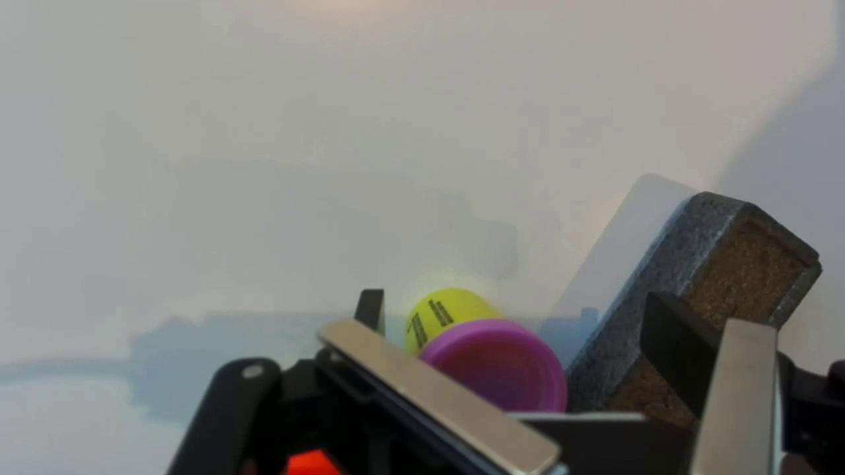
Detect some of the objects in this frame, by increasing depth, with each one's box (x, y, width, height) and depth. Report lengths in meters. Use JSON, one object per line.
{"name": "yellow and purple container", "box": [405, 288, 162, 124], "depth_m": 0.149}
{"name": "gray and brown block", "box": [568, 193, 254, 234], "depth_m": 0.177}

